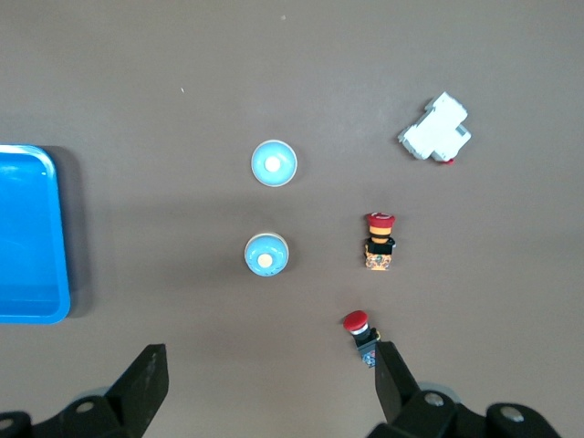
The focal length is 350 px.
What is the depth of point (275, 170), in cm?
46.4
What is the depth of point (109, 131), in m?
0.501
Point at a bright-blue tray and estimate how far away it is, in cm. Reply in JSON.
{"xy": [35, 297], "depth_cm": 54.7}
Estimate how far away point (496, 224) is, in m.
0.505
